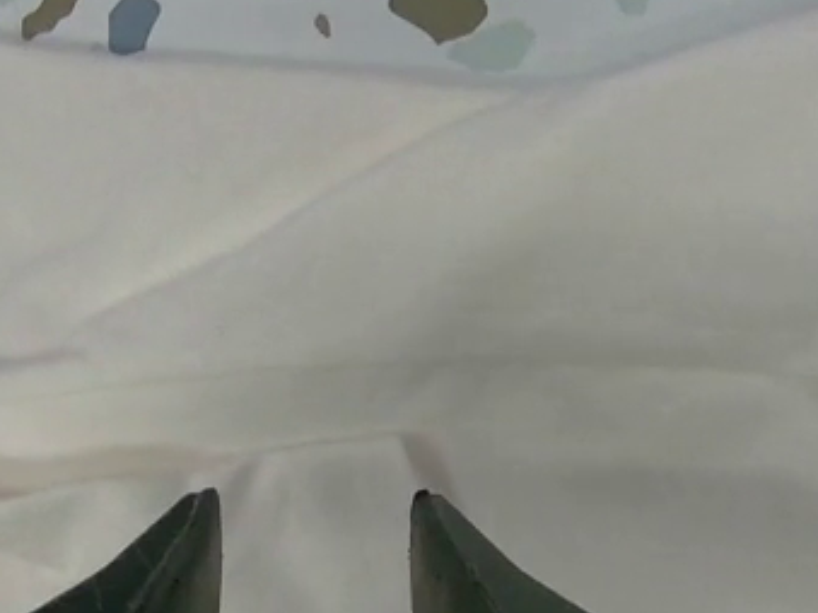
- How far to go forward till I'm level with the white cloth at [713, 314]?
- 4.4 centimetres
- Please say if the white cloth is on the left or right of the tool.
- right
